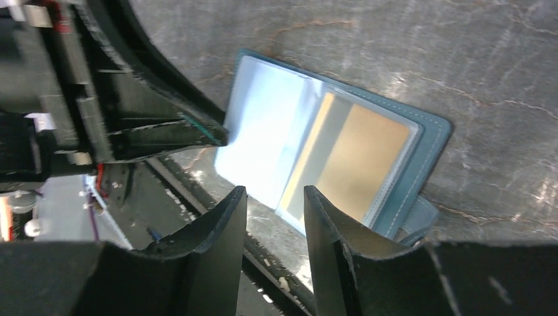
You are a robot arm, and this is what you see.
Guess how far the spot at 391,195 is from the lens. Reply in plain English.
Roughly 6.1 inches.
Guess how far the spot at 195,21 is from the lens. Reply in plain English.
Roughly 10.3 inches.
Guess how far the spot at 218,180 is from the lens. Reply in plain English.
Roughly 10.1 inches.
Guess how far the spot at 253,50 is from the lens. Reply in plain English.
Roughly 8.6 inches.
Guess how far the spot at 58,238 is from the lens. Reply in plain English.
Roughly 22.6 inches.
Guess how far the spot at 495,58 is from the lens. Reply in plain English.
Roughly 5.1 inches.
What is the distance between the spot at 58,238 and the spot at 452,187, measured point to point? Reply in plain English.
~27.7 inches
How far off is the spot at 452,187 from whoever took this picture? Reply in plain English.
Maybe 5.7 inches.
